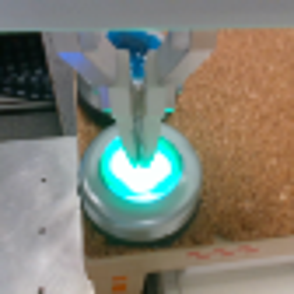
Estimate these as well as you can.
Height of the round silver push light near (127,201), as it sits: 4.1 centimeters
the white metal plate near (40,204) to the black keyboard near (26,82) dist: 117.0 centimeters
